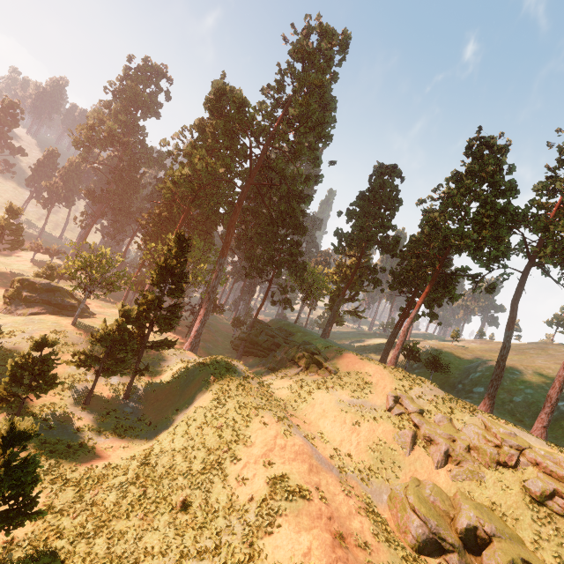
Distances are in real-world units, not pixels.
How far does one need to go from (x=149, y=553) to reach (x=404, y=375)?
25.2 meters

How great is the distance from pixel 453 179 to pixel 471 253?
9.73 meters

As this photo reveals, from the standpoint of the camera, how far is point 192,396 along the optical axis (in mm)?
24750

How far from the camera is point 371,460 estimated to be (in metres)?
22.0

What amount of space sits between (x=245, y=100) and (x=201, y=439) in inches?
1495

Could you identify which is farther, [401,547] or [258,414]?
[258,414]

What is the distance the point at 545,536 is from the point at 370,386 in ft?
46.3

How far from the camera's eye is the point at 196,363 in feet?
94.9

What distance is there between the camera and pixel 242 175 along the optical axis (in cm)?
5003

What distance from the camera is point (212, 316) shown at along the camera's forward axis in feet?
234

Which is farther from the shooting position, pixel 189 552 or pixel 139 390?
pixel 139 390

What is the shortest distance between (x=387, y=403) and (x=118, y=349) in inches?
953

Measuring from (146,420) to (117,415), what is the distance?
8.34 ft

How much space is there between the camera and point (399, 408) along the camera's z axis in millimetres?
25547

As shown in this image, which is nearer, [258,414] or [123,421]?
[258,414]

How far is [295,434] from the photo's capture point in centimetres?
2050

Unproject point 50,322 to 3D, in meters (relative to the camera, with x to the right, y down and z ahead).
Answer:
(-26.56, 4.70, 32.38)

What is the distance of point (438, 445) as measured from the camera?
22.2 meters

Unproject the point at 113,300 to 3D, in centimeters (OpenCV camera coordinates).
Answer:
(-3529, 396, 5897)

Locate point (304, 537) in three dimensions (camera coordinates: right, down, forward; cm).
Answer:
(107, 1216, 1345)

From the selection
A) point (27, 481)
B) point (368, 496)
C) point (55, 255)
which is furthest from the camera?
point (55, 255)

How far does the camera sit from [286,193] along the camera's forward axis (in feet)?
145

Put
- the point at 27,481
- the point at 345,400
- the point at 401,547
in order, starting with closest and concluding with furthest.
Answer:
the point at 27,481
the point at 401,547
the point at 345,400
